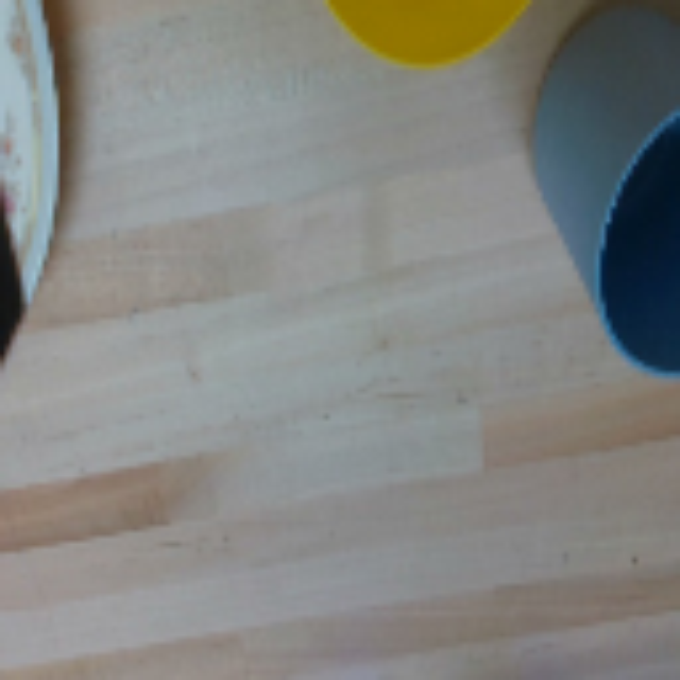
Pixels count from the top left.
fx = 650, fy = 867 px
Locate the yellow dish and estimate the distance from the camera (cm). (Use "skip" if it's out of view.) 427,23, 27.0 centimetres
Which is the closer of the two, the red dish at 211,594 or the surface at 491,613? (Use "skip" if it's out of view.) skip
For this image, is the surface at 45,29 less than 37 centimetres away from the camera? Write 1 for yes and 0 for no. 1
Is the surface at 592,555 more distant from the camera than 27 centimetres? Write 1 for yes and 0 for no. 1
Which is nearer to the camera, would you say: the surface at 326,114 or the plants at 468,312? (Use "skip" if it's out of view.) skip
